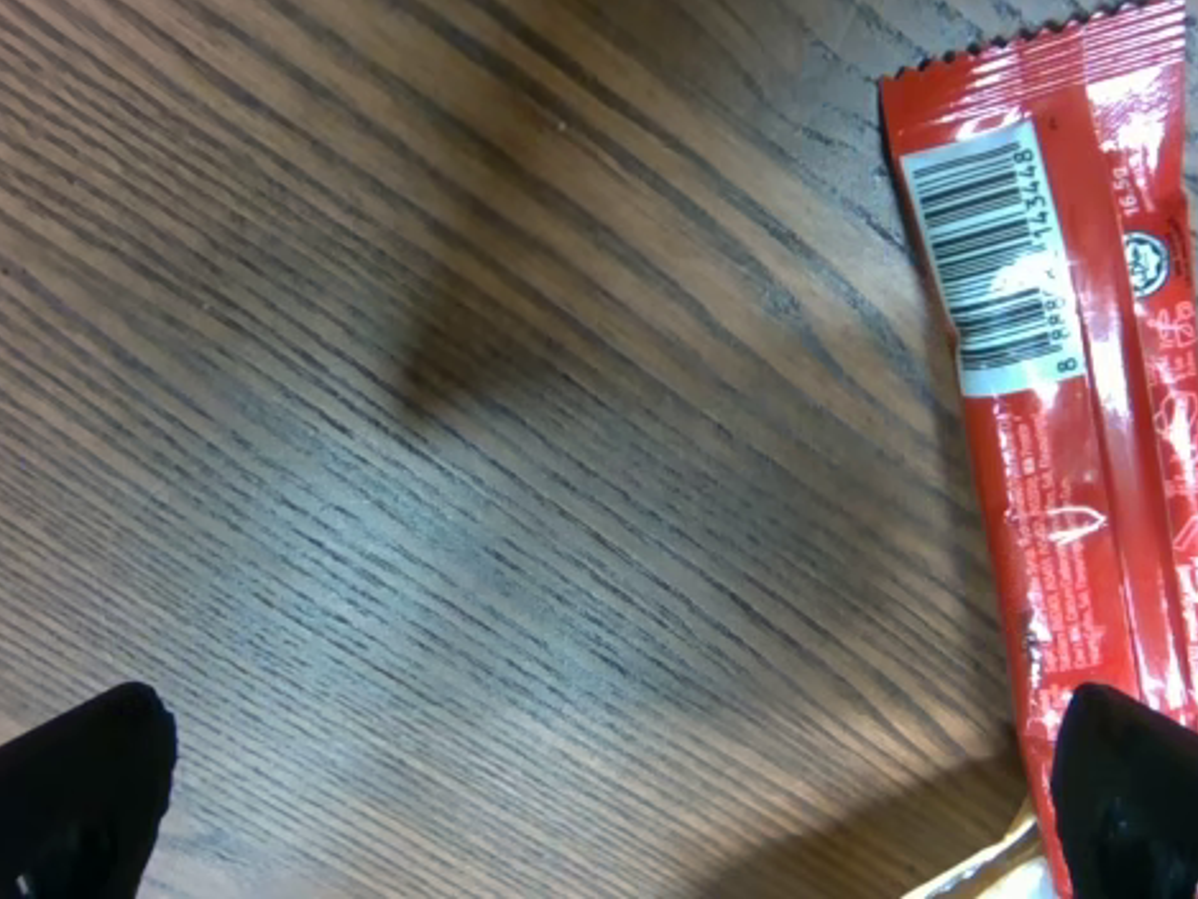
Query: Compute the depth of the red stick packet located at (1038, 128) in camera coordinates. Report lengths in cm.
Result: about 10.0 cm
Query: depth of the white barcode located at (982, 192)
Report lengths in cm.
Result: about 10.3 cm
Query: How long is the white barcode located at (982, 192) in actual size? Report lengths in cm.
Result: about 3.3 cm
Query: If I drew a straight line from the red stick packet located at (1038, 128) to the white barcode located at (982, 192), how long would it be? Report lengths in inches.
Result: about 0.4 in
